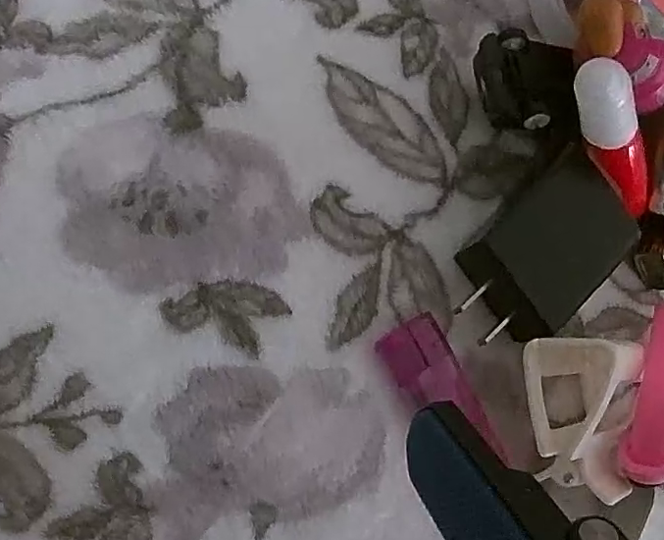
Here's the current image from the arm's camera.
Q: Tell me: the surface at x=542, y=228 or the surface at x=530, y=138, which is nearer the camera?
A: the surface at x=542, y=228
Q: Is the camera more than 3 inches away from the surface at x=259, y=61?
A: yes
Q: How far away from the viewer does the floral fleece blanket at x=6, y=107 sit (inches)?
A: roughly 6.7 inches
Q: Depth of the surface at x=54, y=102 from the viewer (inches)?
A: roughly 6.9 inches
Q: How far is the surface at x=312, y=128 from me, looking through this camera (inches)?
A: roughly 7.7 inches
